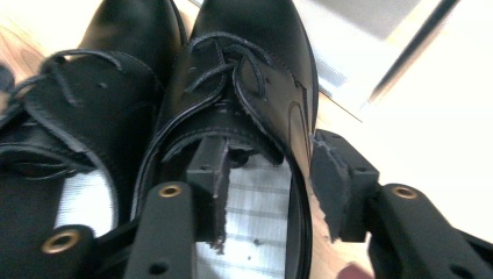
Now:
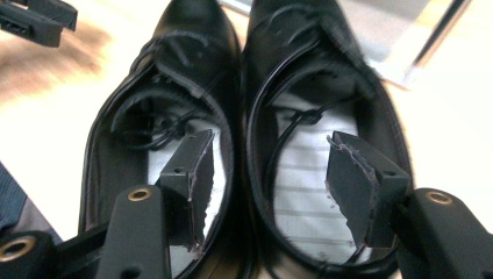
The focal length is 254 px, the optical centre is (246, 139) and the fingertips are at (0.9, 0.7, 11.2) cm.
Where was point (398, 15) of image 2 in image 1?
[367, 31]
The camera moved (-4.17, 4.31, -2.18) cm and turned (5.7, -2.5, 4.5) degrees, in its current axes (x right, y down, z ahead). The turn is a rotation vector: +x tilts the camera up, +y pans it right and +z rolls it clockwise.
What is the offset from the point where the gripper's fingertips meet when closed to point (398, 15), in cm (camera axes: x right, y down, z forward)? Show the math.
Match in image 1: (367, 31)
Lens distortion: small
Without the rotation = (367, 31) rotated by (-5.7, 2.5, -4.5) degrees = (368, 49)
Parallax in y = 49 − 15 = 34 px
Pixels from centre = 49 − 139 = -90 px
Depth = (focal length × move down − pixels from centre × move ahead) ÷ parallax = (254 × 4.31 − (-90) × (-2.18)) ÷ 34 = (1094.74 − 196.2) ÷ 34 = 898.54 ÷ 34 = 26.4 cm
Right of the camera ≈ 16.1 cm
Down from the camera ≈ -13.0 cm
Offset = (right, down, depth) − fingertips = (16.1, -13.0, 26.4) − (0.9, 0.7, 11.2) = (15.2, -13.7, 15.2) cm
Is that point where the fingertips would close? no
